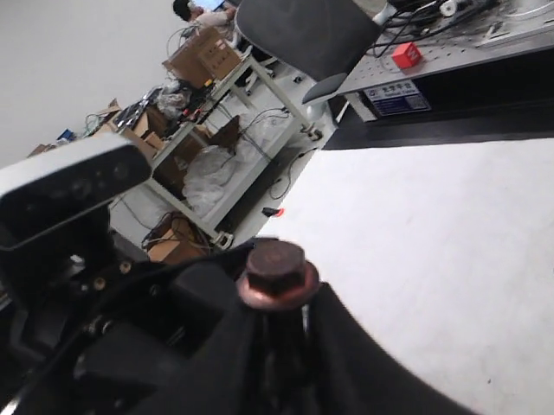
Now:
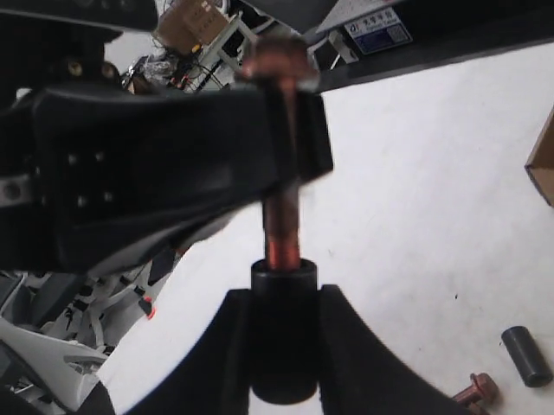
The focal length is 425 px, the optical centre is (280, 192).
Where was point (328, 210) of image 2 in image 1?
[356, 275]
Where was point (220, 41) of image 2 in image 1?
[232, 78]
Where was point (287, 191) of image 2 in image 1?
moved
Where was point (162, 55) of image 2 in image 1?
[176, 88]
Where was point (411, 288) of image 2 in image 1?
[444, 367]
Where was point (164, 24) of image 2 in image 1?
[178, 58]
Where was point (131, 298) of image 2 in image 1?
hidden
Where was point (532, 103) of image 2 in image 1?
out of view
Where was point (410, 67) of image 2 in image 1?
[431, 138]
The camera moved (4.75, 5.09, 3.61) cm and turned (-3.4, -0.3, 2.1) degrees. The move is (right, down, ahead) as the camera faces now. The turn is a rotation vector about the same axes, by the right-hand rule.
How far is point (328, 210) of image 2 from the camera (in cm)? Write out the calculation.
In image 1: (356, 275)
Lens distortion: small
Corrected for the turn = (356, 275) rotated by (3.4, 0.3, -2.1) degrees = (360, 246)
Disparity in y = 246 - 210 = 36 px
Pixels from centre = 246 - 192 = 54 px
Depth = (focal length · move down - pixels from centre · move ahead) / disparity = (425 · 5.09 - 54 · 3.61) / 36 = (2163.25 - 194.94) / 36 = 1968.31 / 36 = 54.7 cm
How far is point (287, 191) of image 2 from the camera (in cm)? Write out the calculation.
In image 1: it moved, so can't triangulate
Estimated depth ≈ 10.2 cm
